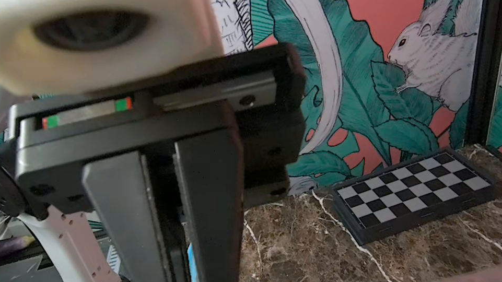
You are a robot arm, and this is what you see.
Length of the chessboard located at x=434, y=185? Around 25.0 cm long.
